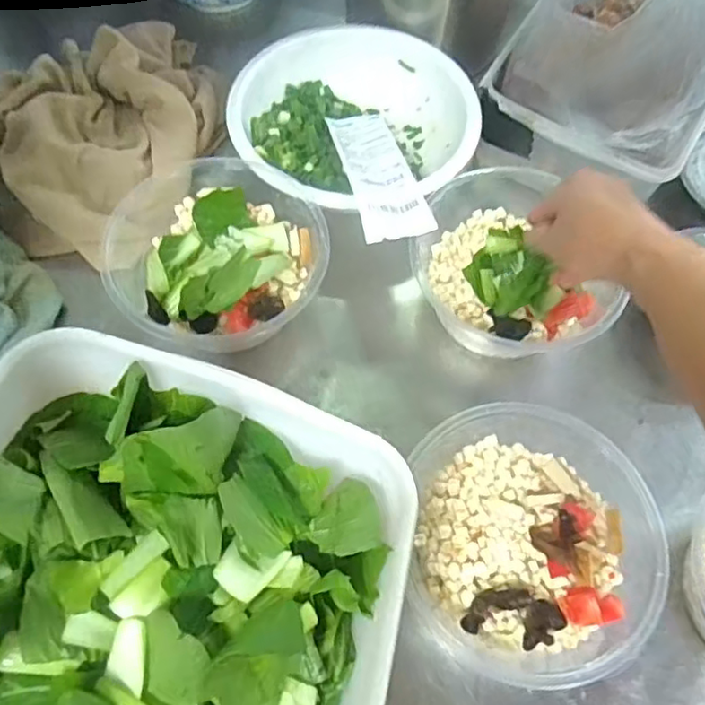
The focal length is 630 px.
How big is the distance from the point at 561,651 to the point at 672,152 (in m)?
0.415

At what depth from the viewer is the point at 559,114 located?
535mm

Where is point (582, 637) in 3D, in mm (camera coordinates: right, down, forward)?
(141, 175, 389)

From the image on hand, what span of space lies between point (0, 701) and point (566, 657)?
1.017ft

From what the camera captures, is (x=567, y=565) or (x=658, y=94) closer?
(x=567, y=565)

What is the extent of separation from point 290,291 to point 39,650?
291mm

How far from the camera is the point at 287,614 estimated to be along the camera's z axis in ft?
1.027

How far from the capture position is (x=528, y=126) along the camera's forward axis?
54.4 centimetres

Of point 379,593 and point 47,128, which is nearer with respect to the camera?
point 379,593

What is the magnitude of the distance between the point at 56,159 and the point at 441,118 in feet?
1.152

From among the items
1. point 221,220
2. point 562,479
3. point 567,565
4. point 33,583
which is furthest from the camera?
point 221,220

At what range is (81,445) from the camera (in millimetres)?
345

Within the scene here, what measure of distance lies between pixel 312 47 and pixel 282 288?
27.2 cm

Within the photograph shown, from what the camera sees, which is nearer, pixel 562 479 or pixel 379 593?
pixel 379 593

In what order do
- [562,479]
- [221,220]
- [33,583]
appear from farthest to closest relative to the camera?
[221,220] > [562,479] > [33,583]

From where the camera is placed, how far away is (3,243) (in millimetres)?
535

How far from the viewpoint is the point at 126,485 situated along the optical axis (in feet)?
1.063

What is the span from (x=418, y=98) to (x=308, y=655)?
0.515 m

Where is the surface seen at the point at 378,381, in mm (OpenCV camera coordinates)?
(22, 24, 517)

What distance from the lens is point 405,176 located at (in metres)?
0.519

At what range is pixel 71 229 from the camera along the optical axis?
54.0cm

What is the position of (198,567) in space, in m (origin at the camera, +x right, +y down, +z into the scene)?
(-0.078, 0.109, 0.320)

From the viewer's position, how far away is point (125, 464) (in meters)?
0.319
